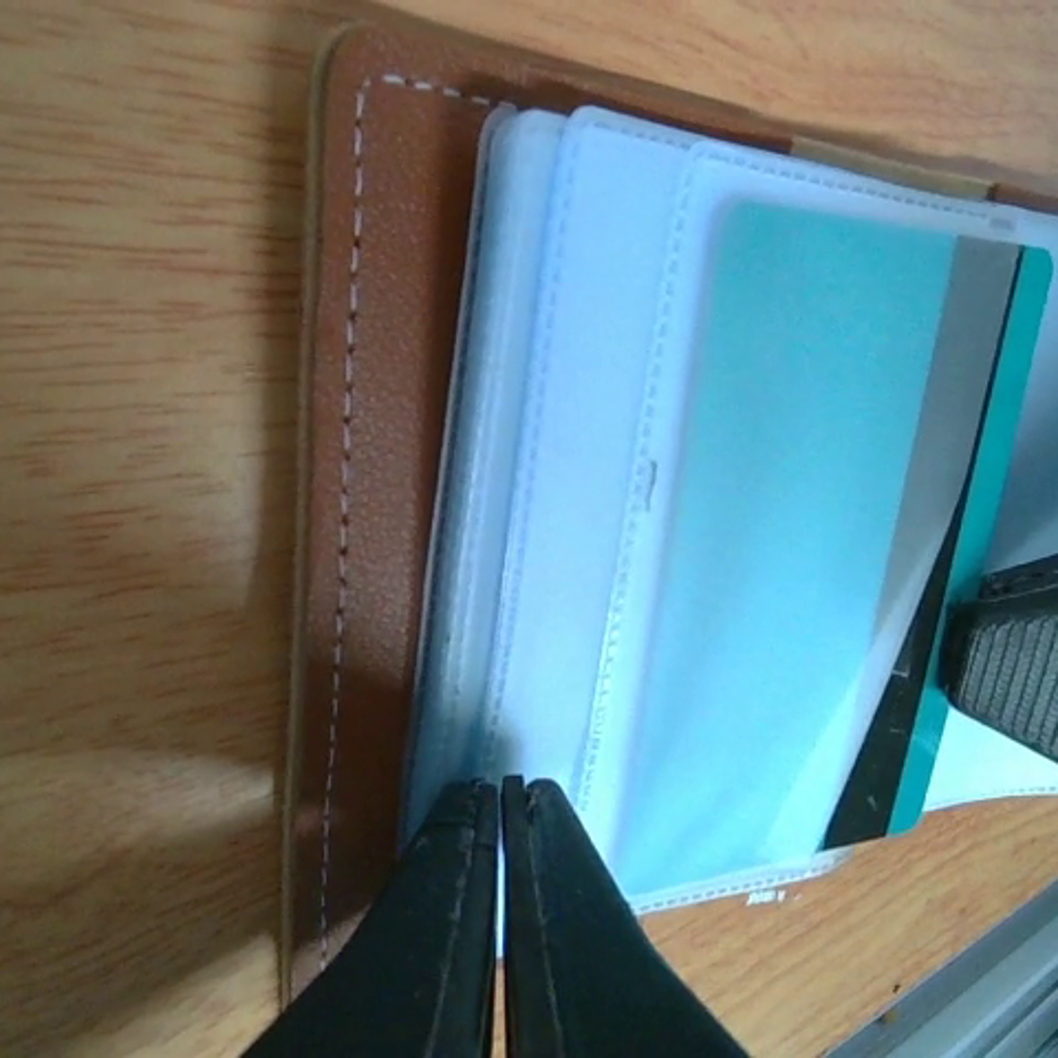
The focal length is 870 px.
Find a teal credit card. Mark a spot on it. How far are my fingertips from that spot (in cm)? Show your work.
Where the fingertips would meet: pixel (501, 828), depth ≈ 9.5 cm
Teal credit card: pixel (862, 358), depth ≈ 10.1 cm
Ahead = object depth − fingertip depth = 10.1 − 9.5 = 0.6 cm
Right of the fingertips ≈ 4.2 cm
Down from the fingertips ≈ -5.3 cm
Total distance = √(ahead² + right² + down²) = √(0.6² + 4.2² + (-5.3)²) = 6.8 cm
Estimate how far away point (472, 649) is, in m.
0.088
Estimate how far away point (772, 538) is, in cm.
10.3
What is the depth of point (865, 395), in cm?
10.2
